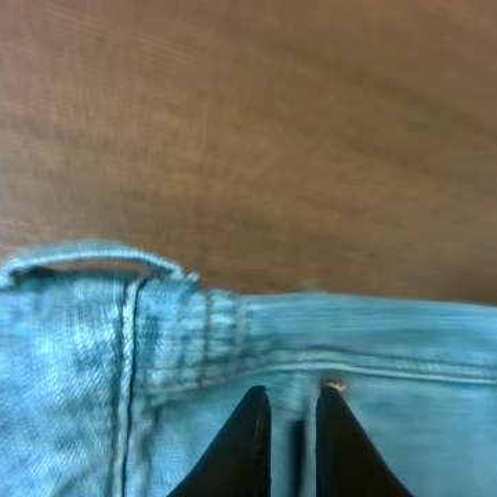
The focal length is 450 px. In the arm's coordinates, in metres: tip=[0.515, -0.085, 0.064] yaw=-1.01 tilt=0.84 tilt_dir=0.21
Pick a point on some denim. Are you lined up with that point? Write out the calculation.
Denim: pixel (478, 387)
Going straight down, the gripper lands at: (218, 402)
Offset right in the picture ≈ 0.119 m
Offset up in the picture ≈ 0.007 m
Picture right, in the arm's axes = (cos(yaw), sin(yaw)) = (cos(-1.01), sin(-1.01)) = (0.532, -0.847)
Picture up, in the arm's axes = (-sin(yaw), cos(yaw)) = (0.847, 0.532)
Move = offset right × picture right + offset up × picture up = 0.119 × (0.532, -0.847) + 0.007 × (0.847, 0.532) = (0.069, -0.097) m
New position = tip + move = (0.515, -0.085) + (0.069, -0.097) = (0.584, -0.182) m
Length of the move = √(0.069² + (-0.097)²) = 0.119 m
Lined up (within 0.02 m)? 0.119 ≥ 0.02, so no
